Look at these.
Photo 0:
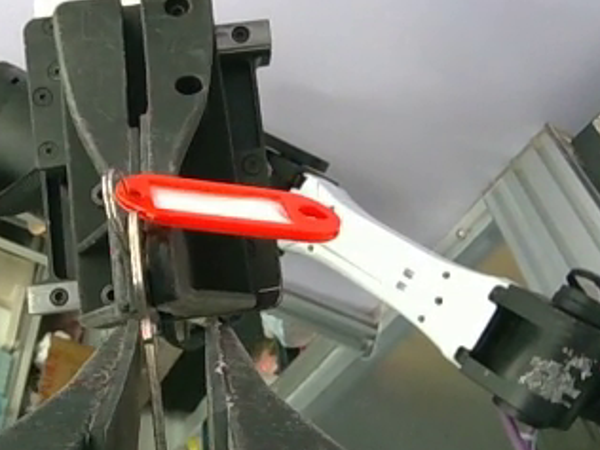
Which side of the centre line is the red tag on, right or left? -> left
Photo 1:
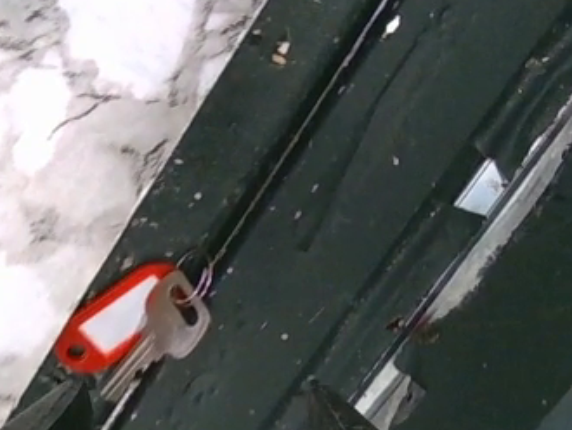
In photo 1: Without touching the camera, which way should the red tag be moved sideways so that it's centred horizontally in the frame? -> right
